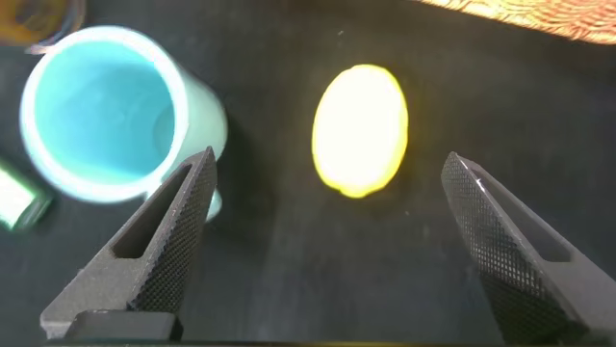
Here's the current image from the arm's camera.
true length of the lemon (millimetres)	84
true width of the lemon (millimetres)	59
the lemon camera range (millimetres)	190
